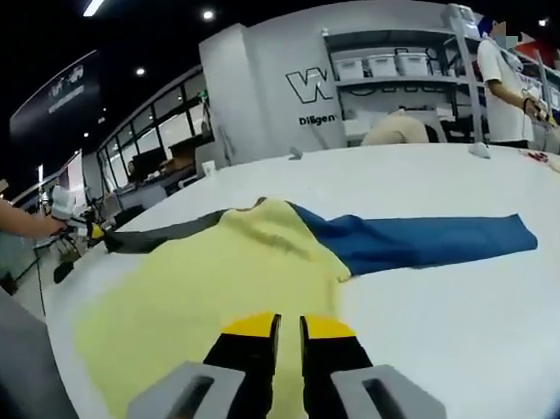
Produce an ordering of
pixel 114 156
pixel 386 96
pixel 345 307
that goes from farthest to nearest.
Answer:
pixel 114 156 → pixel 386 96 → pixel 345 307

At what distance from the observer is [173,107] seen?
359.4cm

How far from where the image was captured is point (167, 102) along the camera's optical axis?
3.590 metres

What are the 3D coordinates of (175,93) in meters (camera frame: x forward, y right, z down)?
(3.447, -2.107, -2.385)

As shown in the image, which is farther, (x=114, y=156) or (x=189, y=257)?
(x=114, y=156)

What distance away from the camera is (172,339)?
0.168m

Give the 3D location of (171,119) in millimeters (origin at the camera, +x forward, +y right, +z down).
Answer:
(3729, -2259, -1913)

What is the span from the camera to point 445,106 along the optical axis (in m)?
1.598

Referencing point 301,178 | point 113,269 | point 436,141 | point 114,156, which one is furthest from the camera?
point 114,156

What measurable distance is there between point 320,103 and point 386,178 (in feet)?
7.656

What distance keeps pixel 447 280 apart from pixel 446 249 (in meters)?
0.041

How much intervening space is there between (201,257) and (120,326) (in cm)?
17.1

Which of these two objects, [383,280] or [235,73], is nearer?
[383,280]

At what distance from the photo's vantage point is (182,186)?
2275mm

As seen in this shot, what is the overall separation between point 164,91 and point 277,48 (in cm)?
269.2

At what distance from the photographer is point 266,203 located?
1.092ft

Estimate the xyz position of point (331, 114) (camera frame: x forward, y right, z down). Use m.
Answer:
(2.424, 0.639, -1.205)

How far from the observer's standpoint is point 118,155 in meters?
4.667

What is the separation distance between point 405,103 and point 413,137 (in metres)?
1.417

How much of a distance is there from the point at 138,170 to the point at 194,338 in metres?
3.125

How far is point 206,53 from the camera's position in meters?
2.280

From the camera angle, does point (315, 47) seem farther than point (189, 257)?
Yes

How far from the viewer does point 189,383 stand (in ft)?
0.148
